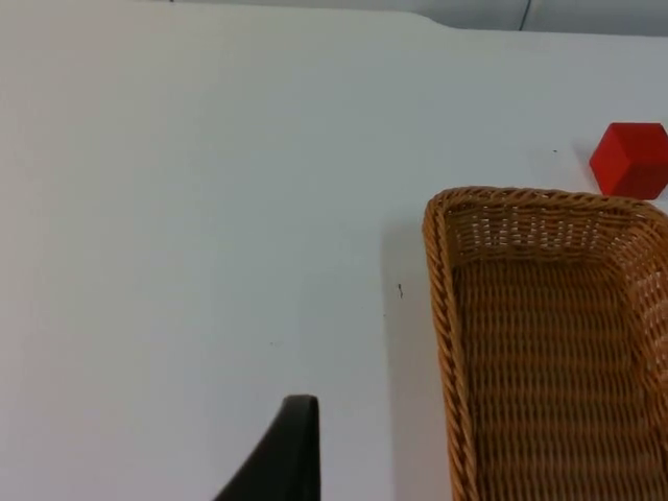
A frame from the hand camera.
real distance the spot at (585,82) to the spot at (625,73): 2.1 inches
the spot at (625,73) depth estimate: 27.1 inches
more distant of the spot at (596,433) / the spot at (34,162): the spot at (34,162)
